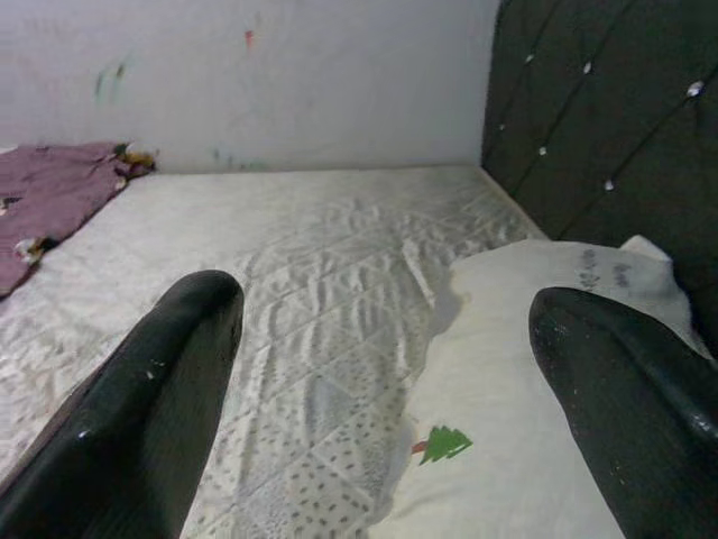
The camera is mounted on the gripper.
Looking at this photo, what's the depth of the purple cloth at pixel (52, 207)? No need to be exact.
118 centimetres

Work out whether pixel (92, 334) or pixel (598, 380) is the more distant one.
Pixel (92, 334)

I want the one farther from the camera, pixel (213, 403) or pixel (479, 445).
Pixel (479, 445)

